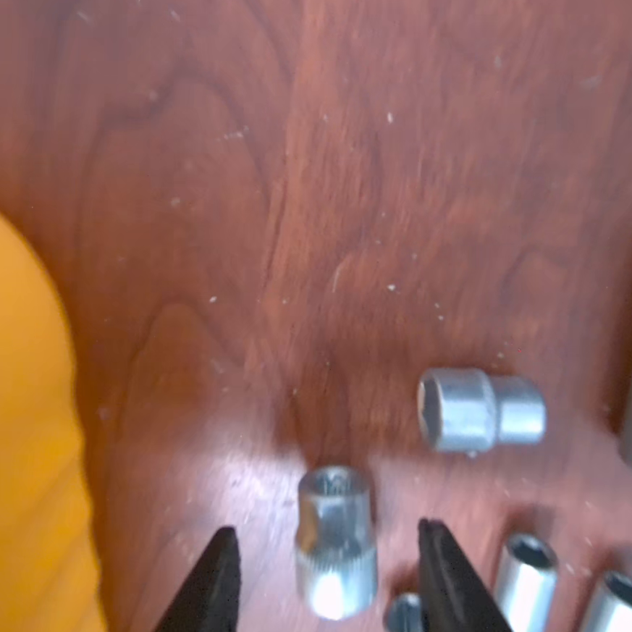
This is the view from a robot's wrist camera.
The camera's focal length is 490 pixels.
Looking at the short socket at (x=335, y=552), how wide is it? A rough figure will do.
17 mm
